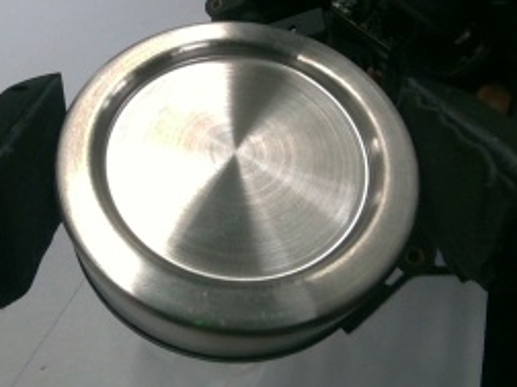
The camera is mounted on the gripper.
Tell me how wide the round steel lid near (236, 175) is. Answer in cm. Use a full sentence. Side to side, the width of the round steel lid near (236, 175) is about 6.6 centimetres.
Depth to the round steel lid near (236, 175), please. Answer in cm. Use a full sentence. From where the picture was taken, the round steel lid near (236, 175) is about 8.4 centimetres away.
